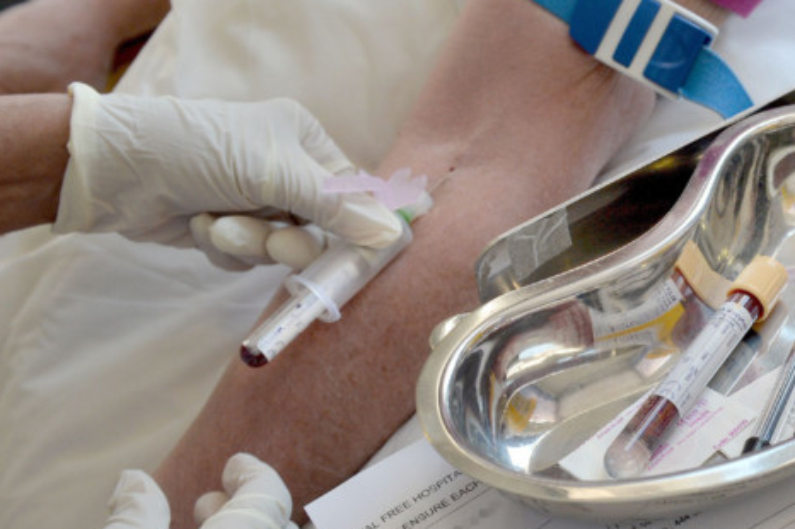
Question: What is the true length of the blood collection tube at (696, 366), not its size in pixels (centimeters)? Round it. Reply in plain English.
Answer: I'd put the blood collection tube at (696, 366) at 10 cm.

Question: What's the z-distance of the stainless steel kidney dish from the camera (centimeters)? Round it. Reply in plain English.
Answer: Approximately 65 cm.

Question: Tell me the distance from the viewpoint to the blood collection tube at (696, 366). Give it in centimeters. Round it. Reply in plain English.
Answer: 59 cm from the camera.

